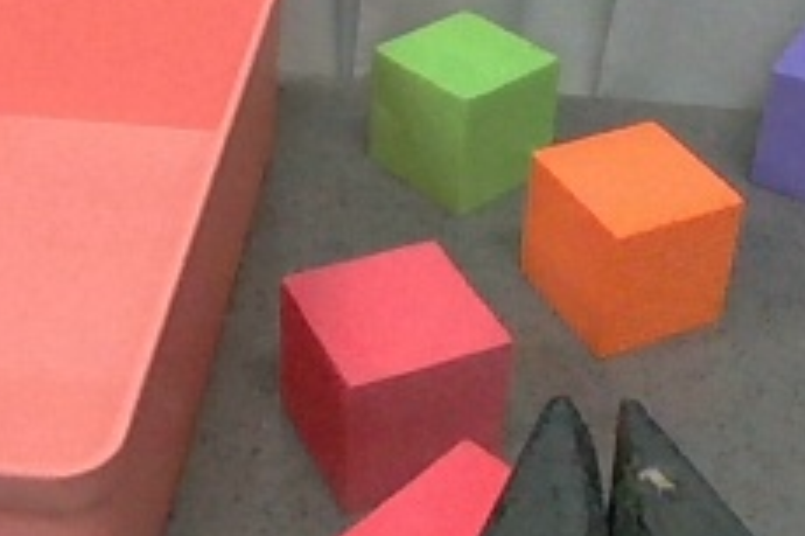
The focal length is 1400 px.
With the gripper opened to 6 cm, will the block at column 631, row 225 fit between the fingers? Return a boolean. False
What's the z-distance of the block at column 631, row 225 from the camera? 51.7 cm
